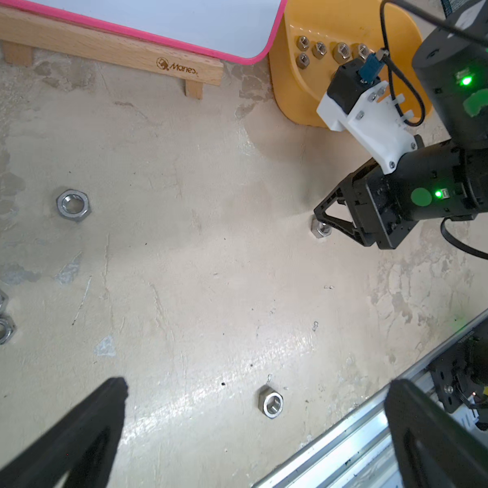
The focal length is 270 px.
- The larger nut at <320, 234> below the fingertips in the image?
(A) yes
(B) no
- B
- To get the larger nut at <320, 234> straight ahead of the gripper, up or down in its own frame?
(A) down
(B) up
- A
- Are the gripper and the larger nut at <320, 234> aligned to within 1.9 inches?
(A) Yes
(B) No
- B
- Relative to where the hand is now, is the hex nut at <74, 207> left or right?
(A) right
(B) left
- B
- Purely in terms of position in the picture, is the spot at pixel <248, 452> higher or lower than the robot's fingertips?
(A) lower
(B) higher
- A
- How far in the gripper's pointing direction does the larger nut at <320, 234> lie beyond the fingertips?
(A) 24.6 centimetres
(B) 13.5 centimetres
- A
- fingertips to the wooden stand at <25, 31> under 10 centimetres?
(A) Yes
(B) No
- B
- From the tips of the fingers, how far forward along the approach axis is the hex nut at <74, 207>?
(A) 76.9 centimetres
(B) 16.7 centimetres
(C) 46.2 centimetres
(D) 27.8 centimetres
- B
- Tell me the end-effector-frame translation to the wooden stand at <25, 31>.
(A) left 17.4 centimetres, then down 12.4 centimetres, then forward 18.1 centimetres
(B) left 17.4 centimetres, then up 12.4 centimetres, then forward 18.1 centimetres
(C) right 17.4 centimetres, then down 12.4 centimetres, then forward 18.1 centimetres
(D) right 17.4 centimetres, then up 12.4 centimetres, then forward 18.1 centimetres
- B
